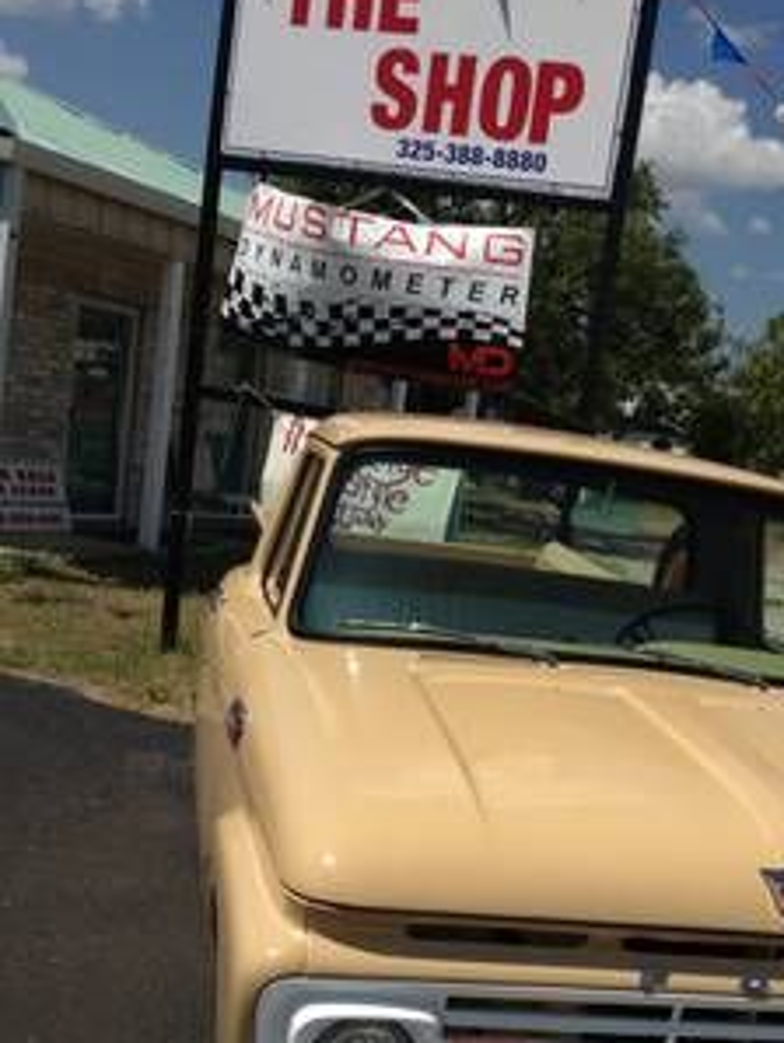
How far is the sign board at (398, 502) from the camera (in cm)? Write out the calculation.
Edges: (339, 495), (455, 508)
Physical size ≈ 30.1 cm
Size in the image = √((455 − 339)² + (508 − 495)²) = 117 px
Focal length ≈ 1740 px
Depth = focal length × physical size ÷ size in the image = 1740 × 30.1 ÷ 117 = 447.6 cm
